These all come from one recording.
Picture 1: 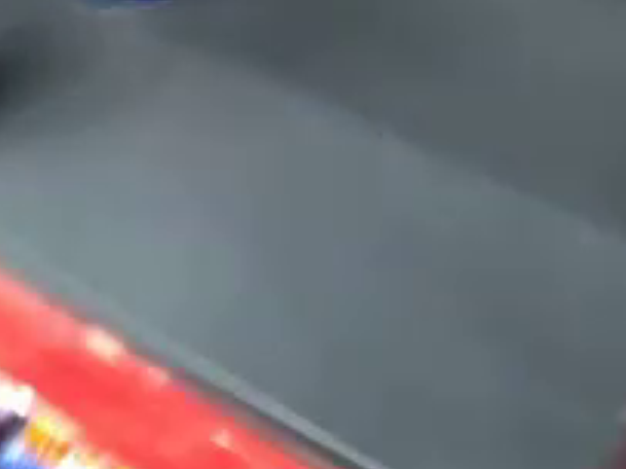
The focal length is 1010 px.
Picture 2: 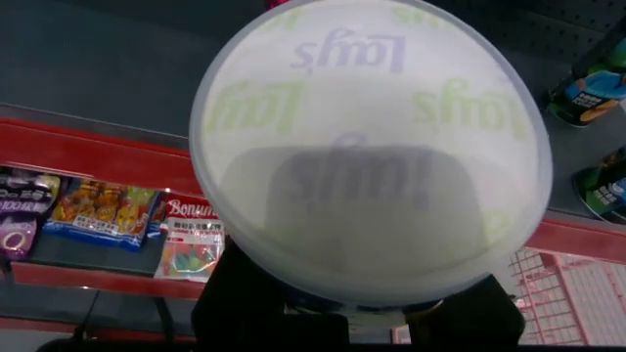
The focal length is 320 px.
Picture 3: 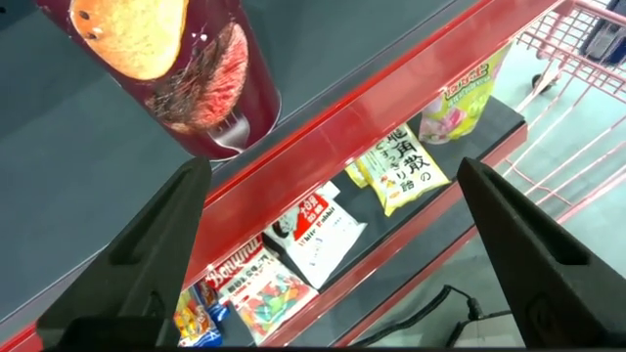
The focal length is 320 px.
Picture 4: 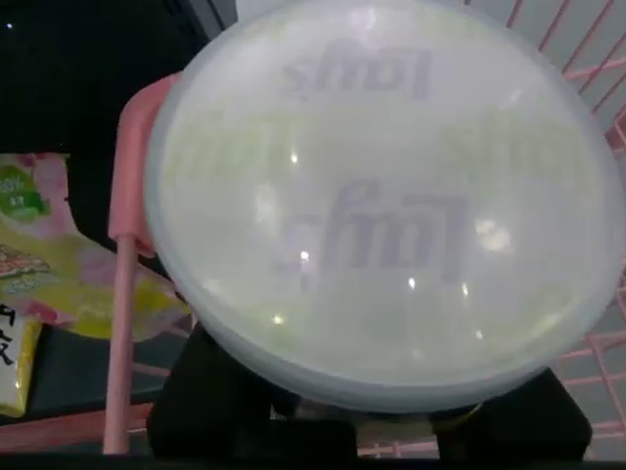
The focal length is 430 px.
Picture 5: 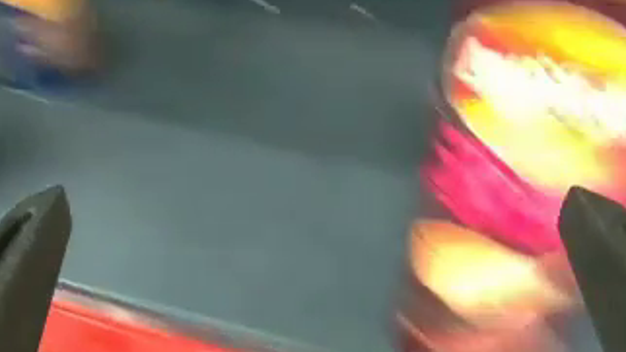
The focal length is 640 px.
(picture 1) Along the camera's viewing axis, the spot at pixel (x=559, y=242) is 38.7 cm out.
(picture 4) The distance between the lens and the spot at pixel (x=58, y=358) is 39.2 cm.
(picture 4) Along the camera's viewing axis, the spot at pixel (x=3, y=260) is 28.3 cm out.
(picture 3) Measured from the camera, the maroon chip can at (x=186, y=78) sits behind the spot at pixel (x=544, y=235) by 3.4 cm.
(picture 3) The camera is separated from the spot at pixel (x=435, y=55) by 19.9 cm.
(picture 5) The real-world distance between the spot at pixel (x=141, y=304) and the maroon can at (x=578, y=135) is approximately 21.5 cm.
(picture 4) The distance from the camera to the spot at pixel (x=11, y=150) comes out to 23.7 cm.
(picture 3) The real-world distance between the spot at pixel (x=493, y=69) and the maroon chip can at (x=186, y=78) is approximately 54.6 cm.
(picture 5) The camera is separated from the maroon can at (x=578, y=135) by 17.2 cm.
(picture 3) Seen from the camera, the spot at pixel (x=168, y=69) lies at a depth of 12.0 cm.
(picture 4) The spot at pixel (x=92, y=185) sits 23.7 cm from the camera.
